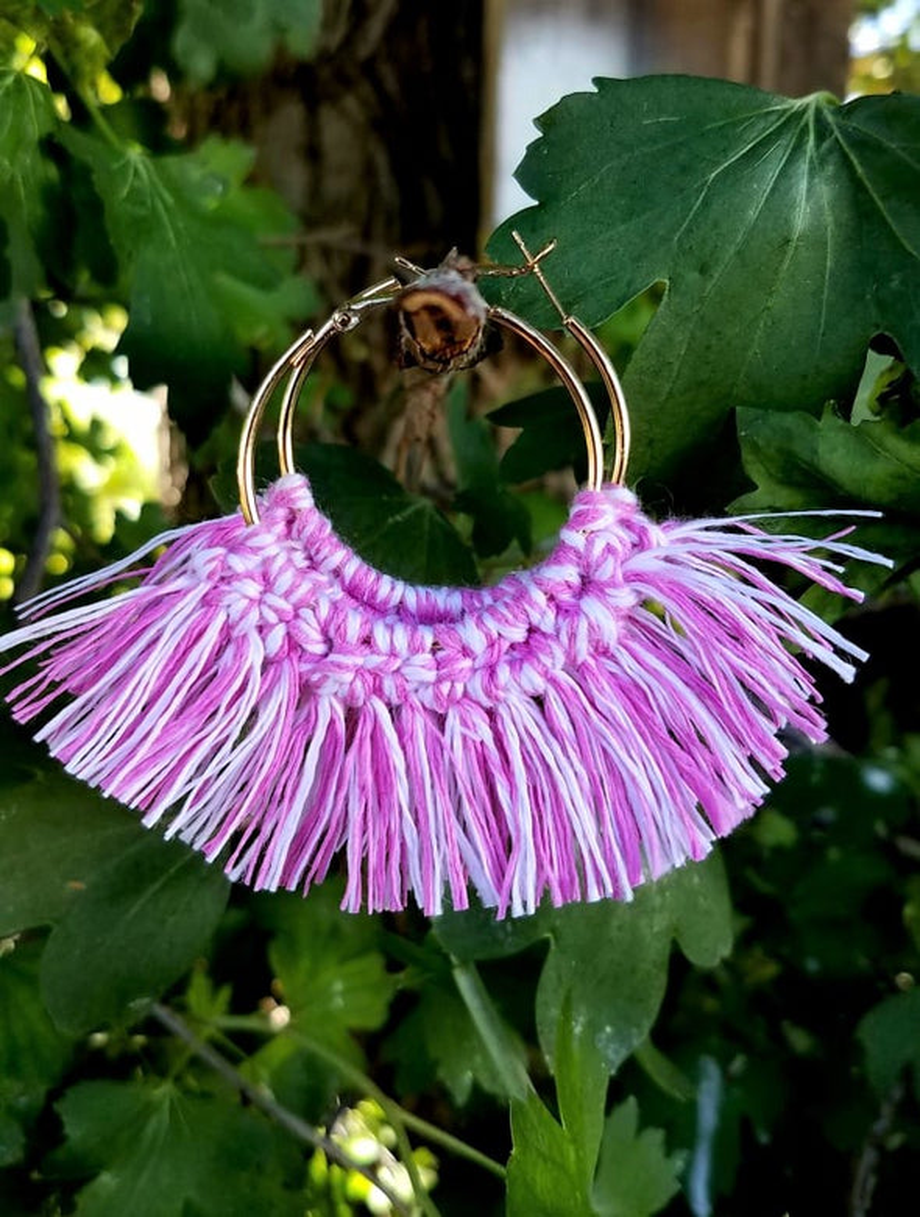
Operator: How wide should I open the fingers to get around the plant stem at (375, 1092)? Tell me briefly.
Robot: 2 mm wide.
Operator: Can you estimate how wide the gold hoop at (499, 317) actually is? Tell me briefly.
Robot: Maybe 41 mm.
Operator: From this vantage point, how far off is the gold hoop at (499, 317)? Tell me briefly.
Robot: It's about 186 mm away.
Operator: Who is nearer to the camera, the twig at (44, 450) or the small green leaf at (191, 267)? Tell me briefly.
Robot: The nearer one is the small green leaf.
